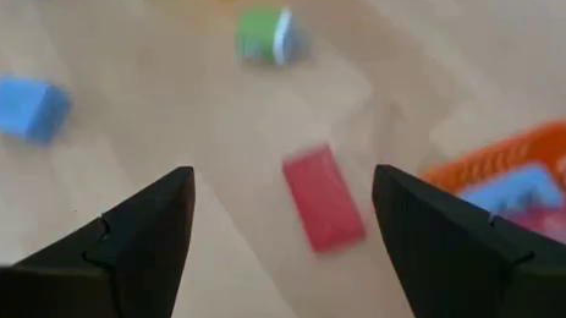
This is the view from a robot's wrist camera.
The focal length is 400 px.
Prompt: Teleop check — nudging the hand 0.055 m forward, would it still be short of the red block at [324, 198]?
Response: yes

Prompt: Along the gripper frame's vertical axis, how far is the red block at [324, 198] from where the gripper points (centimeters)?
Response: It's 8.0 cm down in the gripper's frame.

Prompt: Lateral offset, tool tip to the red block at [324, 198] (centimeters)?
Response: Approximately 3.5 cm to the right.

